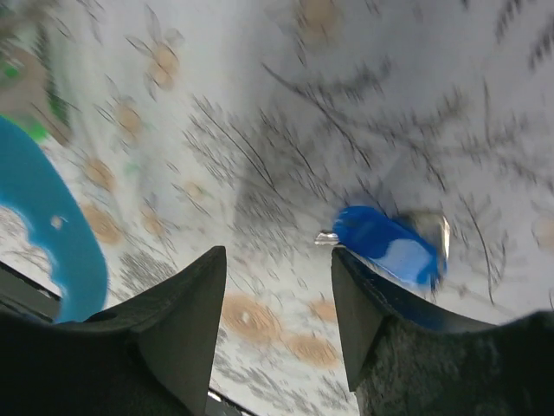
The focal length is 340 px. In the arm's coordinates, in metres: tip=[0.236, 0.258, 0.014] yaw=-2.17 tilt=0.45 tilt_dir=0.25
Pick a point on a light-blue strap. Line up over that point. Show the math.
Light-blue strap: at (43, 217)
Spot straight below the gripper: (285, 241)
Gap right in the image ≈ -0.092 m
Gap up in the image ≈ 0.019 m
Image right, in the arm's axes = (cos(yaw), sin(yaw)) = (cos(-2.17), sin(-2.17)) = (-0.564, -0.826)
Image up, in the arm's axes = (-sin(yaw), cos(yaw)) = (0.826, -0.564)
Move = gap right × image right + gap up × image up = -0.092 × (-0.564, -0.826) + 0.019 × (0.826, -0.564) = (0.068, 0.065) m
New position = tip + move = (0.236, 0.258) + (0.068, 0.065) = (0.304, 0.323) m
Length of the move = √(0.068² + 0.065²) = 0.094 m
Lined up before moving (within 0.02 m)? 0.094 ≥ 0.02, so no
